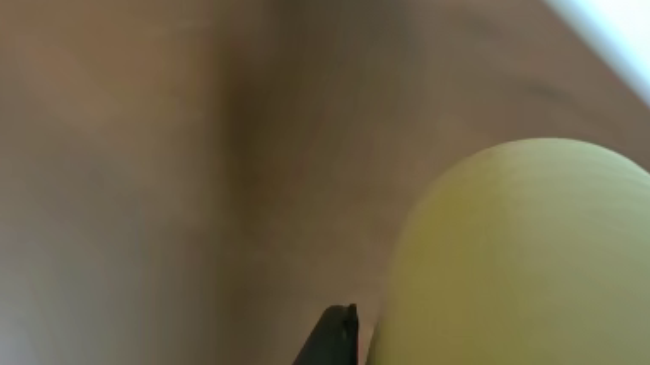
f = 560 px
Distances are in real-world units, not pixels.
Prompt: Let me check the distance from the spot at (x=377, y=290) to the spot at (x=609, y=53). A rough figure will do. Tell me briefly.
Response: Somewhere around 31 centimeters.

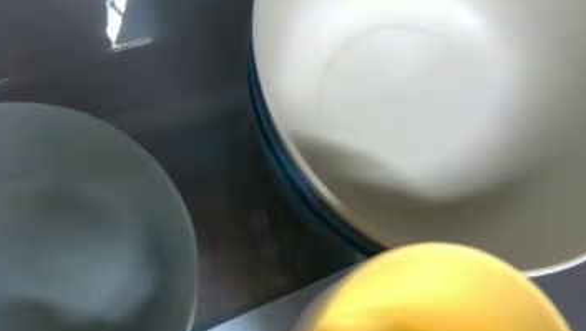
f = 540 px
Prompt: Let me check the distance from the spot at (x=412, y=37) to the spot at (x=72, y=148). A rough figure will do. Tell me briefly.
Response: Somewhere around 16 centimeters.

